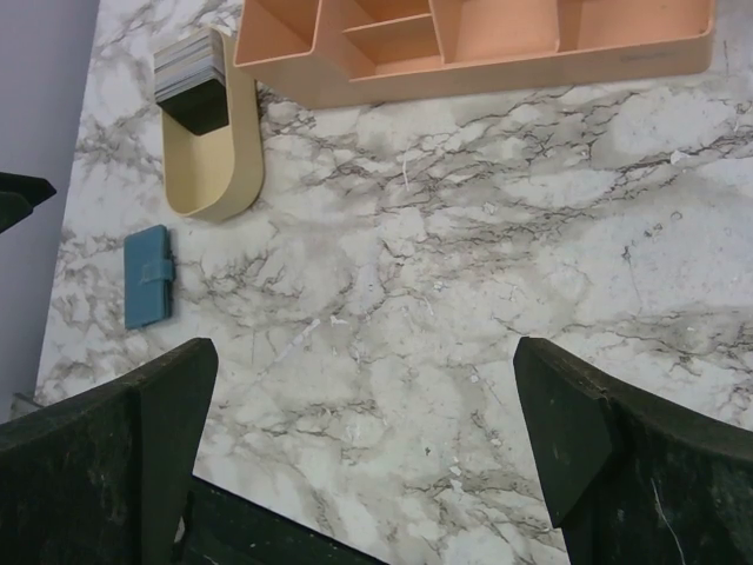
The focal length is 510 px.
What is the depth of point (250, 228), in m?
0.50
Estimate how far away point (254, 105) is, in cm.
49.8
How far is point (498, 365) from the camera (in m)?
0.36
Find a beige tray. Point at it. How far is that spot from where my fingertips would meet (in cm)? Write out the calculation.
Where the fingertips would meet: at (366, 349), depth ≈ 14.9 cm
Beige tray: at (339, 52), depth ≈ 38.3 cm
Forward = object depth - fingertip depth = 38.3 - 14.9 = 23.4 cm
Right of the fingertips ≈ -3.1 cm
Down from the fingertips ≈ -19.4 cm
Straight-line distance = sqrt(forward^2 + right^2 + down^2) = sqrt(23.4^2 + (-3.1)^2 + (-19.4)^2) = 30.6 cm
